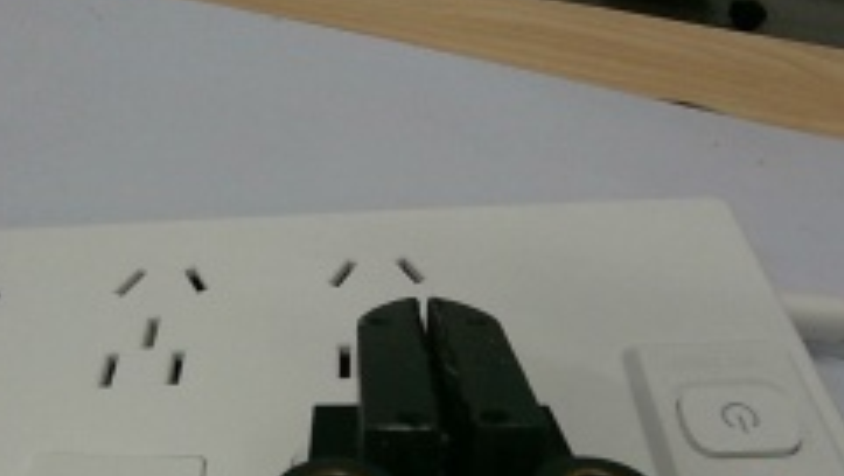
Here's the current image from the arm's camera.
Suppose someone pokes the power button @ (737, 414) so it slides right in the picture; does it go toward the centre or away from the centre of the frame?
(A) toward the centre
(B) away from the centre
(B)

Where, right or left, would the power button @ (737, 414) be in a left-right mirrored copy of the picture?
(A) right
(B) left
(B)

